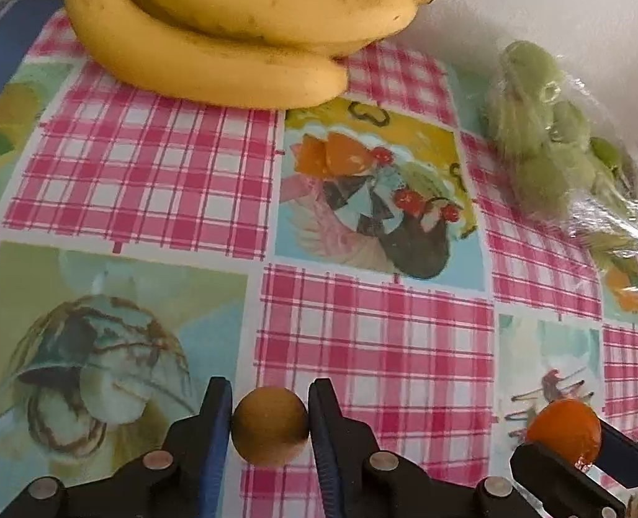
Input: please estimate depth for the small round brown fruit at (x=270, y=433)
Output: 4.1 inches
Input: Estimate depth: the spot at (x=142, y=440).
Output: 4.6 inches
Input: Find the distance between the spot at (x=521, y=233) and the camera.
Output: 8.6 inches
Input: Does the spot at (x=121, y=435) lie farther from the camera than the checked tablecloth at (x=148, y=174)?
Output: no
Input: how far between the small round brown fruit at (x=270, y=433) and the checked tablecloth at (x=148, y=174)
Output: 4.8 inches
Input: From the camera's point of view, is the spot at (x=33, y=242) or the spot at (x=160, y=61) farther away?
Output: the spot at (x=160, y=61)
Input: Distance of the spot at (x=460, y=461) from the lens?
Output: 6.0 inches
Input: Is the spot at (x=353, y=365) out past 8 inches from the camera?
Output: no
